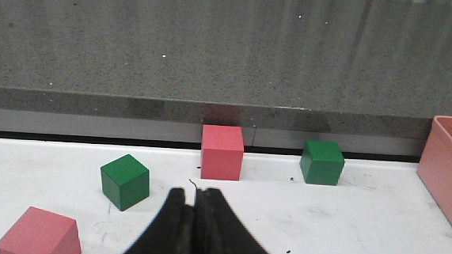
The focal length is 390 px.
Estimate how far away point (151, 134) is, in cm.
64.2
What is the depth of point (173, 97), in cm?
59.7
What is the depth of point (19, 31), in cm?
75.7
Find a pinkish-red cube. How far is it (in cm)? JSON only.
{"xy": [39, 248], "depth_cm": 40.2}
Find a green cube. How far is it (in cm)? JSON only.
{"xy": [125, 177], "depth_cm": 51.2}
